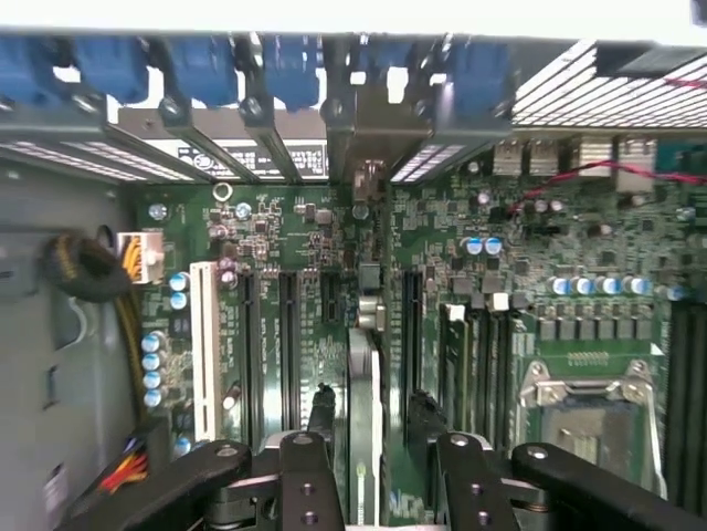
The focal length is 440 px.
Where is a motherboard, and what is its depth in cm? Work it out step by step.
Pixel: (502, 292)
Opposite edges: (145, 370), (671, 307)
Apparent size = √((671 - 145)² + (370 - 307)²) = 530 px
Physical size ≈ 27.3 cm
Depth = focal length · physical size / apparent size = 440 · 27.3 / 530 = 22.7 cm
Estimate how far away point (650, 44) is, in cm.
7.2
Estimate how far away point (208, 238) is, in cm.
21.6
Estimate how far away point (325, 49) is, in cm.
9.8
